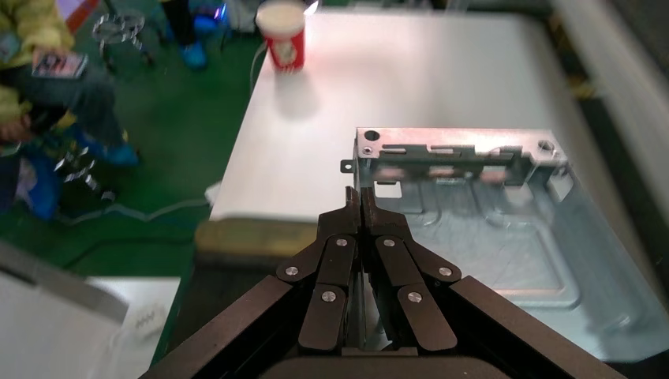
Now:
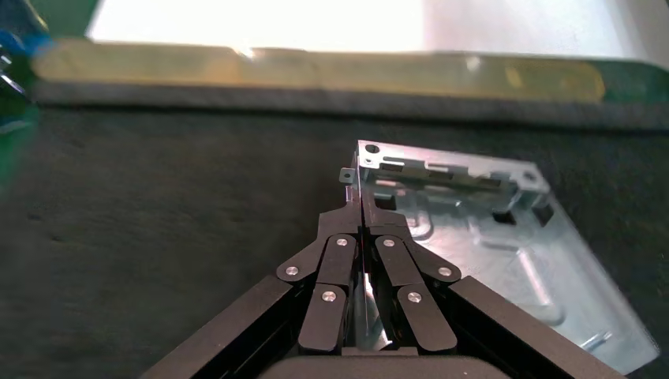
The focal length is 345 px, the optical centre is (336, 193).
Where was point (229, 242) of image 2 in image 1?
hidden
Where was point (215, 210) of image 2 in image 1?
hidden
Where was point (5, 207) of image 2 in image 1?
[175, 322]
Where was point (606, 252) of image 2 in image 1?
hidden
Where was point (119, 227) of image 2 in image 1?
hidden
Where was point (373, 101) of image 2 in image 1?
hidden
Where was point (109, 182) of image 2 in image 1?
hidden
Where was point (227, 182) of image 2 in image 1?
hidden
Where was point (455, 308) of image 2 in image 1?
on the gripper
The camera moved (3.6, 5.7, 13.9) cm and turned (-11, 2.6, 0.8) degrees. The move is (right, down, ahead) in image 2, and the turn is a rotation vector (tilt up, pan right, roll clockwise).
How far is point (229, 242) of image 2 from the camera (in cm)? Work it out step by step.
Same point in image 1: hidden, so can't triangulate
Depth ≈ 21.3 cm
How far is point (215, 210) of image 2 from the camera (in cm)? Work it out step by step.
Same point in image 1: hidden, so can't triangulate
Depth ≈ 22.1 cm
